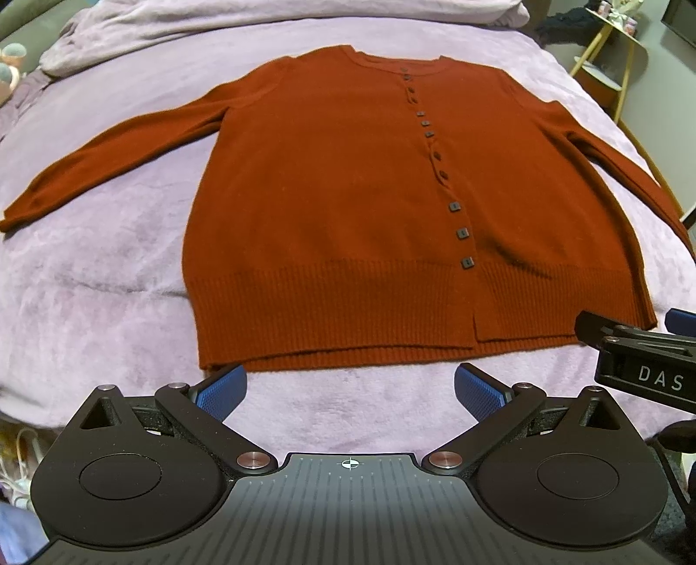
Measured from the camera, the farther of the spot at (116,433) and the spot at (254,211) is the spot at (254,211).
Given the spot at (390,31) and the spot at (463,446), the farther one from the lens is the spot at (390,31).
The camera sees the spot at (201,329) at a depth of 0.23 metres.
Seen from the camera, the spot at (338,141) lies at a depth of 0.33 metres.
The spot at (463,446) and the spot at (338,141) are 0.33 metres apart.
